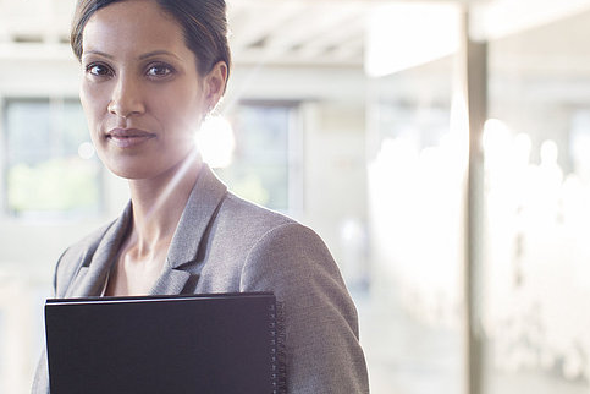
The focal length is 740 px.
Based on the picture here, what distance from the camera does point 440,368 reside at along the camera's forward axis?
3.96 m

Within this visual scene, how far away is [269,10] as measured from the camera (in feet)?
16.1

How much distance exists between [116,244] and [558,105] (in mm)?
2288

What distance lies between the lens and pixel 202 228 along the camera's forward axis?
76cm

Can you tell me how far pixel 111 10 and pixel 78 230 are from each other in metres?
7.35

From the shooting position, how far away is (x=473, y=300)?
11.5 ft

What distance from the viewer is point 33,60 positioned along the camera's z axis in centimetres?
713

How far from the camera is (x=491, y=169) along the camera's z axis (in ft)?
10.8

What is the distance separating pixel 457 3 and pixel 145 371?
295 cm

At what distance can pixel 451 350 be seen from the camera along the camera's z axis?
3766 mm

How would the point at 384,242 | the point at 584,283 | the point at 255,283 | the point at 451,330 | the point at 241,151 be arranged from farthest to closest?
the point at 241,151 → the point at 384,242 → the point at 451,330 → the point at 584,283 → the point at 255,283

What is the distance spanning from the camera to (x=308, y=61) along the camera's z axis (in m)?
7.82

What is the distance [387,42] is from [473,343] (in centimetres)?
202

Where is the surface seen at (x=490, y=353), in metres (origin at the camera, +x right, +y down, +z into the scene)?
(0.88, 0.70, 3.37)

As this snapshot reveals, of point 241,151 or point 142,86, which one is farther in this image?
point 241,151

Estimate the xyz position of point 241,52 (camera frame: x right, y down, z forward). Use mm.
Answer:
(-464, -1250, 6391)

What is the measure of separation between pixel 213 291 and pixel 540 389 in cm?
256

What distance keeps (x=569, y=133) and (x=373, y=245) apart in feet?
7.68

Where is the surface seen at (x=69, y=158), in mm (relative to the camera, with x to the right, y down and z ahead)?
(-2310, -393, 7540)

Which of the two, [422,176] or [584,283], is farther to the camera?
[422,176]

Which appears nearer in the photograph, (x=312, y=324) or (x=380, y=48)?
(x=312, y=324)

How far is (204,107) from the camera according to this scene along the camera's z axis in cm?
77

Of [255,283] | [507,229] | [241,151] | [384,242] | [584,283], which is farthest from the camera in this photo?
[241,151]
